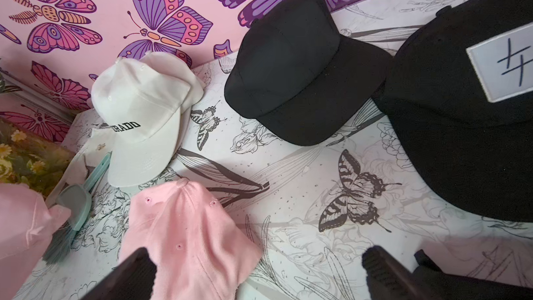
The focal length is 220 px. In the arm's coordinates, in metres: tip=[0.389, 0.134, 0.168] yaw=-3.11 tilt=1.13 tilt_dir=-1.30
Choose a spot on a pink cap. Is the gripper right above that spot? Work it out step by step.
Pink cap: at (204, 256)
Where the gripper would land: (332, 282)
Error right in the picture ≈ -0.107 m
Error up in the picture ≈ 0.019 m
Picture right, in the arm's axes = (cos(yaw), sin(yaw)) = (cos(-3.11), sin(-3.11)) = (-1.000, -0.032)
Picture up, in the arm's axes = (-sin(yaw), cos(yaw)) = (0.032, -1.000)
Move = error right × picture right + error up × picture up = -0.107 × (-1.000, -0.032) + 0.019 × (0.032, -1.000) = (0.108, -0.016) m
Goal = tip + move = (0.389, 0.134) + (0.108, -0.016) = (0.497, 0.118) m
Length of the move = √(0.108² + (-0.016)²) = 0.109 m
Lined up (within 0.02 m)? 0.109 ≥ 0.02, so no
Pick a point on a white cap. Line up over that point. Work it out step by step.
White cap: at (141, 96)
Where the gripper would land: (332, 282)
Error right in the picture ≈ -0.223 m
Error up in the picture ≈ 0.224 m
Picture right, in the arm's axes = (cos(yaw), sin(yaw)) = (cos(-3.11), sin(-3.11)) = (-1.000, -0.032)
Picture up, in the arm's axes = (-sin(yaw), cos(yaw)) = (0.032, -1.000)
Move = error right × picture right + error up × picture up = -0.223 × (-1.000, -0.032) + 0.224 × (0.032, -1.000) = (0.230, -0.217) m
Goal = tip + move = (0.389, 0.134) + (0.230, -0.217) = (0.619, -0.083) m
Length of the move = √(0.230² + (-0.217)²) = 0.316 m
Lined up already (within 0.02 m)? 0.316 ≥ 0.02, so no
